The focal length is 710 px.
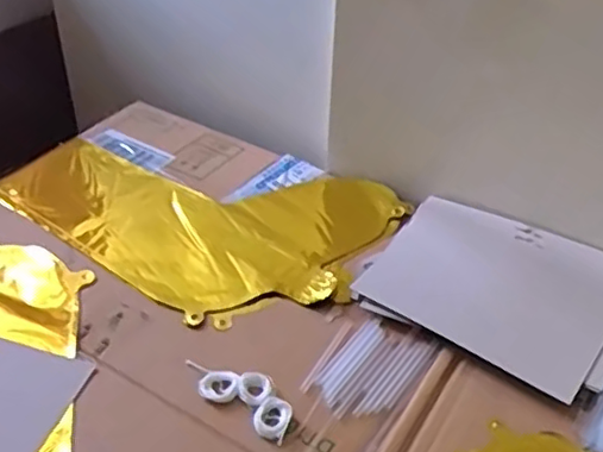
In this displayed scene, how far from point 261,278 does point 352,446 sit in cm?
18.0

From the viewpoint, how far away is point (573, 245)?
2.167 feet

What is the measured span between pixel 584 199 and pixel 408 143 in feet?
0.563

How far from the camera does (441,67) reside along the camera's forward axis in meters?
0.650

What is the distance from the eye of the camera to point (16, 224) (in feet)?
2.210

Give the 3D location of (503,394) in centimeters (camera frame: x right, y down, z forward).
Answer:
(15.3, 12.7, 53.6)

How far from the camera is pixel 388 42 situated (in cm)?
65.4

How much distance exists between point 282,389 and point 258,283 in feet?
0.379

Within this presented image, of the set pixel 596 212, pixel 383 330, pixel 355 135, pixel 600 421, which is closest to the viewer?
pixel 600 421

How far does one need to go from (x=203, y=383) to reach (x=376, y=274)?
0.182 metres

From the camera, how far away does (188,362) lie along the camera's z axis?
548 mm

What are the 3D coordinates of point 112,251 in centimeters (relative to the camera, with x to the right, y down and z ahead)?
(-17.3, 2.3, 65.4)

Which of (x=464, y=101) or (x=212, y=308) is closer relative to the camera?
(x=212, y=308)

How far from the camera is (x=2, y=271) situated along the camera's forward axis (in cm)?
62.9

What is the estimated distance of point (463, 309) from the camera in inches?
23.37

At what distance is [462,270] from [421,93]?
0.174 m

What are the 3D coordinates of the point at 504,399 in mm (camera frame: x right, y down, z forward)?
(153, 130, 532)

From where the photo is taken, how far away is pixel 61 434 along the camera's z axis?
19.49 inches

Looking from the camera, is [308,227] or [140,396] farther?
[308,227]

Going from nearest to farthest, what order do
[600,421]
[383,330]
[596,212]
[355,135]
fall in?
[600,421]
[383,330]
[596,212]
[355,135]

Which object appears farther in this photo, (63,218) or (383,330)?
(63,218)

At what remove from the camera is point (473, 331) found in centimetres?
57.9

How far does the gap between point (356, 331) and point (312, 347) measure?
0.042 metres
